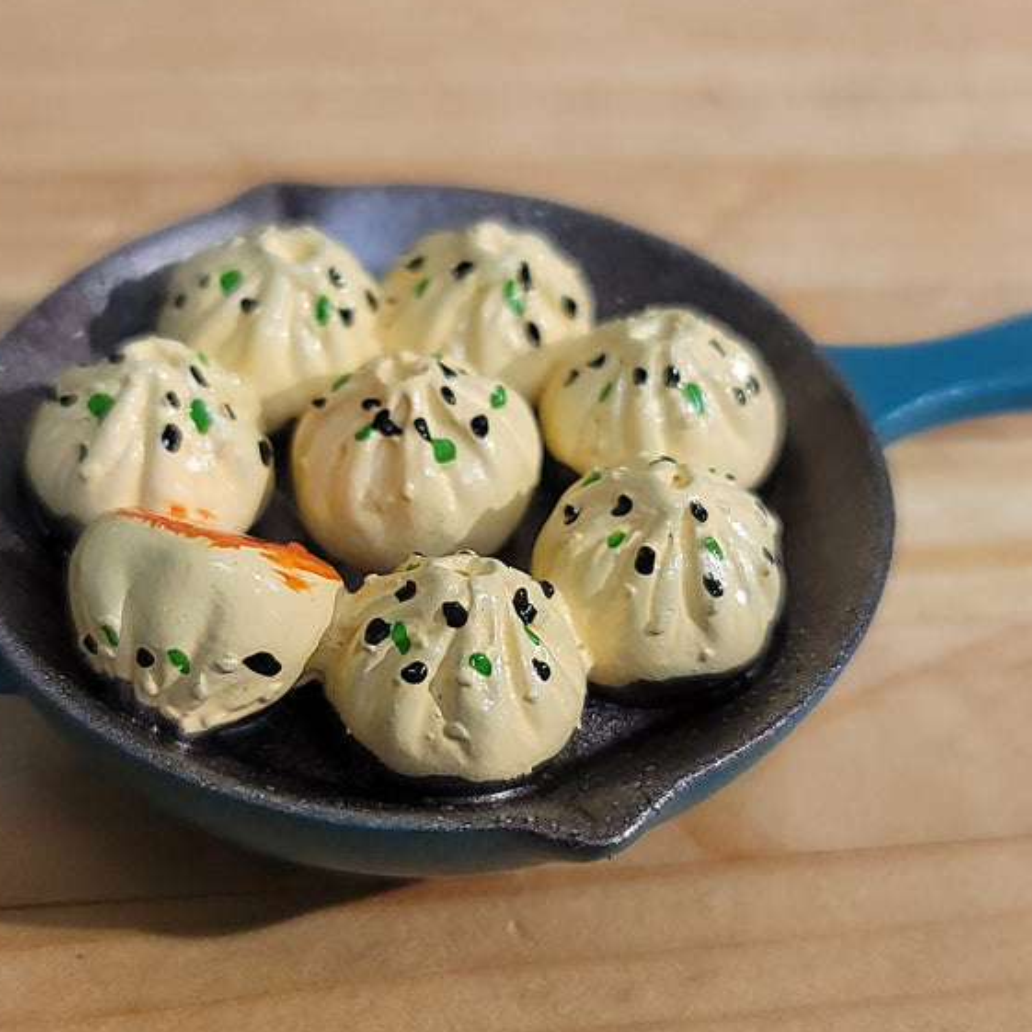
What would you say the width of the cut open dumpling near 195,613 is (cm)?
1.3 cm

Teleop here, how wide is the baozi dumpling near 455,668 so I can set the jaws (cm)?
1.4 cm

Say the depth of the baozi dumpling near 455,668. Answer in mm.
127 mm

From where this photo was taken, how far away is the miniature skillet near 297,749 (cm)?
13.4 cm

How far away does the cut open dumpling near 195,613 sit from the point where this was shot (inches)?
5.0 in

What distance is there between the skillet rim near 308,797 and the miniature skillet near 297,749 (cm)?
0.6 cm

